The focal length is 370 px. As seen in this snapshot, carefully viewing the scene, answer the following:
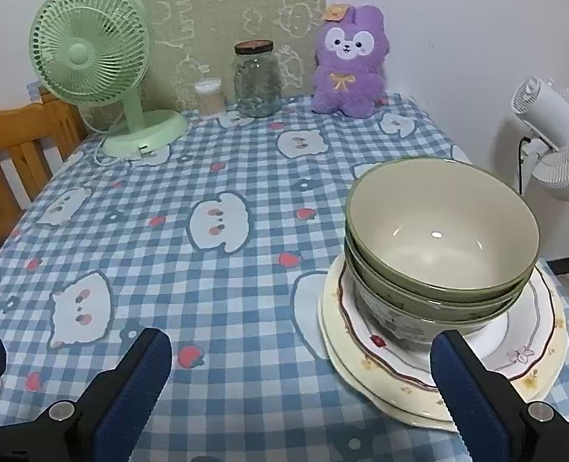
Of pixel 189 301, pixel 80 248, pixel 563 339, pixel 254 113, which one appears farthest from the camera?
pixel 254 113

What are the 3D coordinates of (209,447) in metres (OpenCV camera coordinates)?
(-0.056, 0.156, 0.233)

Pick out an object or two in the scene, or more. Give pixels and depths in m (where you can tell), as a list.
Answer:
- checked table [212, 303]: 0.342 m
- glass jar [258, 79]
- green desk fan [91, 61]: 0.462 m
- purple plush toy [351, 61]: 0.604 m
- small toothpick tub [207, 97]: 0.665 m

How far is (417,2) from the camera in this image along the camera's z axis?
621 millimetres

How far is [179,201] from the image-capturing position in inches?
19.00

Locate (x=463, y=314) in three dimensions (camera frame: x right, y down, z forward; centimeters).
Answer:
(9.3, 4.3, 17.5)

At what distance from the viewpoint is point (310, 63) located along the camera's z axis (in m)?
0.706

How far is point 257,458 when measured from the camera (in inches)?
8.86

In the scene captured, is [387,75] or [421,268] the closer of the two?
[421,268]

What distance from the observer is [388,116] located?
63.6cm

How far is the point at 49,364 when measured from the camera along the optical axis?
0.952 feet

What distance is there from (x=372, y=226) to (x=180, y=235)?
0.846ft

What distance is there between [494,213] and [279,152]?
15.20 inches

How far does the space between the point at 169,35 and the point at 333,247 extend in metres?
0.563

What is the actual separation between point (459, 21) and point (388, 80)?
0.699 feet

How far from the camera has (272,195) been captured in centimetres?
47.6

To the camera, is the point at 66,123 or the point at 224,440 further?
the point at 66,123

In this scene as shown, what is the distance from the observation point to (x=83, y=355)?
11.83 inches
